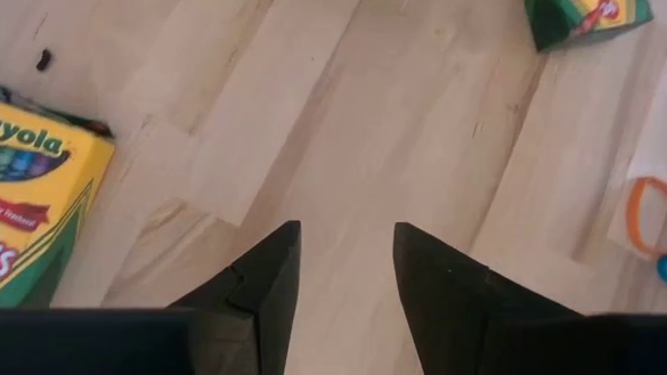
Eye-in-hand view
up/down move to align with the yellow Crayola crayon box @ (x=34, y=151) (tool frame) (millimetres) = 5 up
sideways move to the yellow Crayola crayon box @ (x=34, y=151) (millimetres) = 143 left
